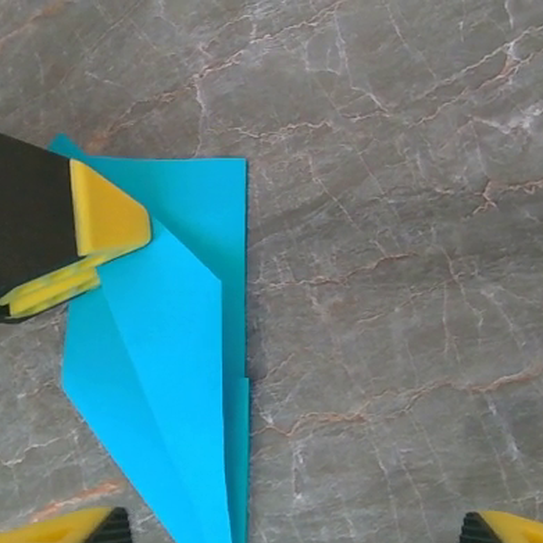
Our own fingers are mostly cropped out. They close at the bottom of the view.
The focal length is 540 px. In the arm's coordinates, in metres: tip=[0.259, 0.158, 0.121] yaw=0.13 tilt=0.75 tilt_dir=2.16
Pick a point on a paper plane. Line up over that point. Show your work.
Paper plane: at (171, 375)
Spot straight below the gripper: (411, 485)
Gap right in the image ≈ -0.088 m
Gap up in the image ≈ 0.041 m
Image right, in the arm's axes = (cos(yaw), sin(yaw)) = (cos(0.13), sin(0.13)) = (0.992, 0.130)
Image up, in the arm's axes = (-sin(yaw), cos(yaw)) = (-0.130, 0.992)
Move = gap right × image right + gap up × image up = -0.088 × (0.992, 0.130) + 0.041 × (-0.130, 0.992) = (-0.093, 0.029) m
Goal = tip + move = (0.259, 0.158) + (-0.093, 0.029) = (0.166, 0.187) m
Length of the move = √((-0.093)² + 0.029²) = 0.097 m
Lined up to begin with (within 0.02 m)? 0.097 ≥ 0.02, so no
